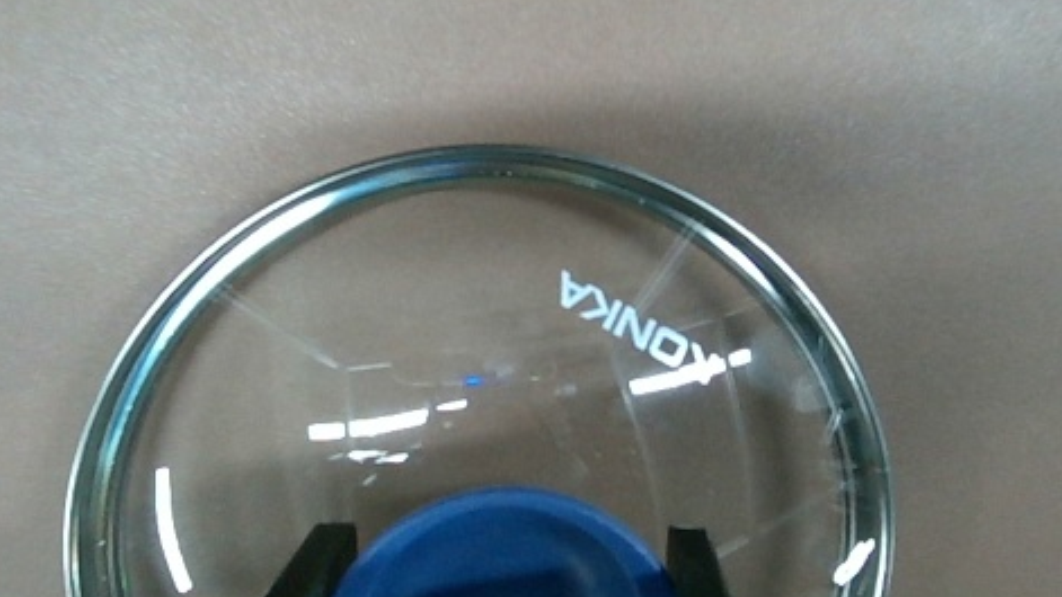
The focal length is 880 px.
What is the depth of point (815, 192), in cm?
20.0
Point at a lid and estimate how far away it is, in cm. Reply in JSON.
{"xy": [445, 321], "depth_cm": 18.1}
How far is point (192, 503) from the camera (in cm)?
18.1
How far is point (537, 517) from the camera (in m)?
0.136
